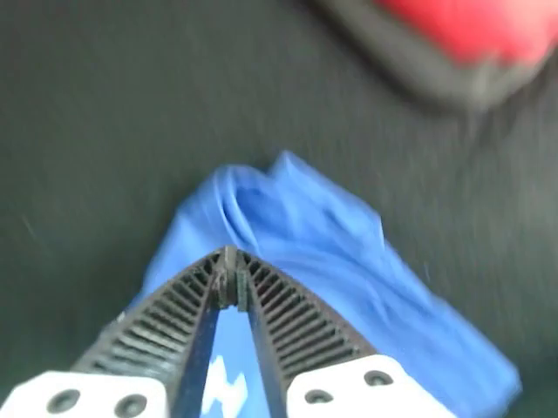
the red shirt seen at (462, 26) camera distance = 0.165 meters
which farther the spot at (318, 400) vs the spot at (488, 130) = the spot at (488, 130)
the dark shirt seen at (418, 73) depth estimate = 0.172 meters
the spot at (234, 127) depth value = 0.182 meters
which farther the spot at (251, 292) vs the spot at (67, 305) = the spot at (67, 305)
